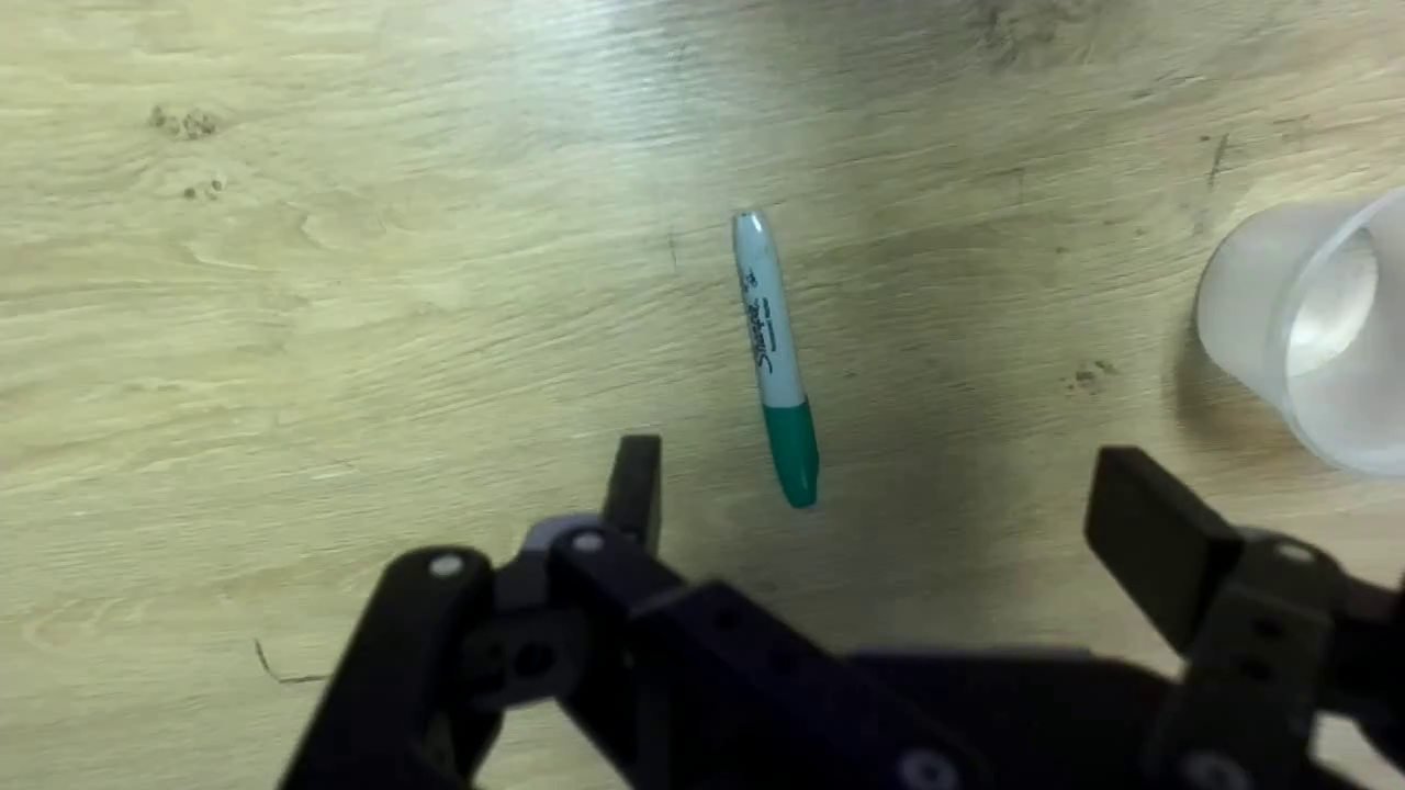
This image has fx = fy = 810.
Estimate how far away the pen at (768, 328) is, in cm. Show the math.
Real size: about 14.3 cm
Opposite edges: (743, 212), (807, 507)
Apparent size = sqrt((807 - 743)^2 + (507 - 212)^2) = 302 px
Distance = focal length * real size / apparent size = 810 * 14.3 / 302 = 38.4 cm
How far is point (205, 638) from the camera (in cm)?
40.3
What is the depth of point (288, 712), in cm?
41.7
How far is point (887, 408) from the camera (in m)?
0.379
